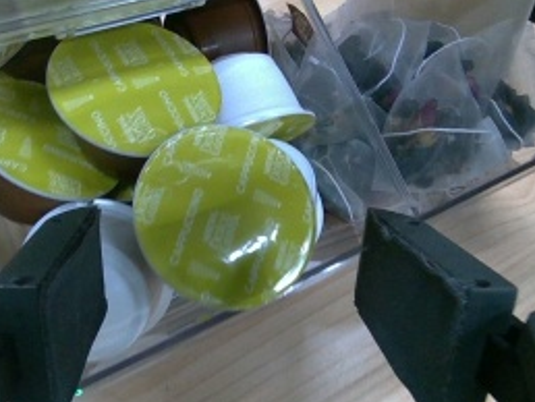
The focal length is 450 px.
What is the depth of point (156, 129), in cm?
13.1
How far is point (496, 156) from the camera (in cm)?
17.6
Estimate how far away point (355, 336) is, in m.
0.205
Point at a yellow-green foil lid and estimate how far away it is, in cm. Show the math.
Pixel: (222, 204)
Edges: (224, 127), (224, 307)
Size in the image = 307 − 127 = 180 px
Real size ≈ 5.2 cm
Depth = focal length × real size ÷ size in the image = 450 × 5.2 ÷ 180 = 13.0 cm
